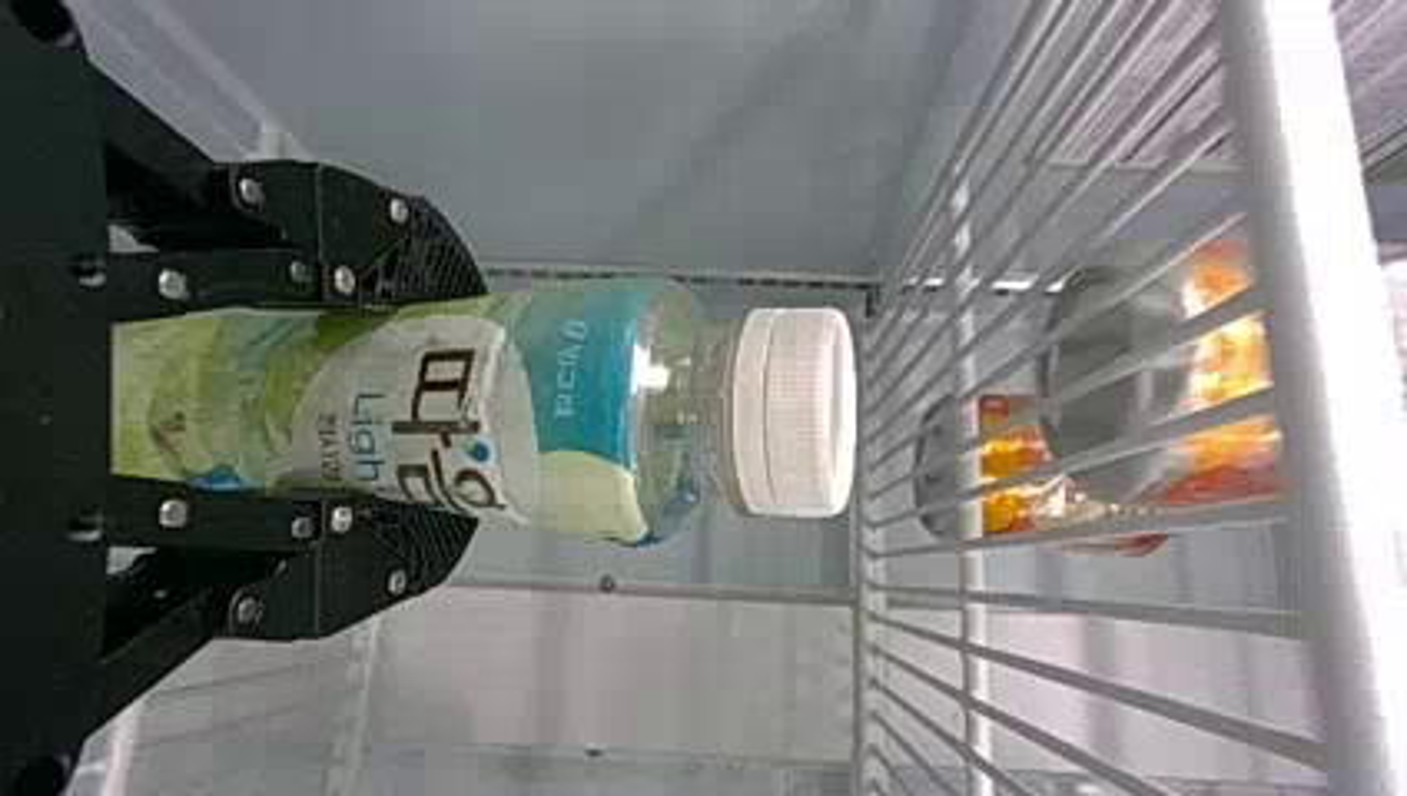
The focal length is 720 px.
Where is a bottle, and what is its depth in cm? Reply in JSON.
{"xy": [555, 406], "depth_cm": 12.6}
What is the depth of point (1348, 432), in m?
0.095
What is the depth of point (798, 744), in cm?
39.5
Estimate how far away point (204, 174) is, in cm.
11.0
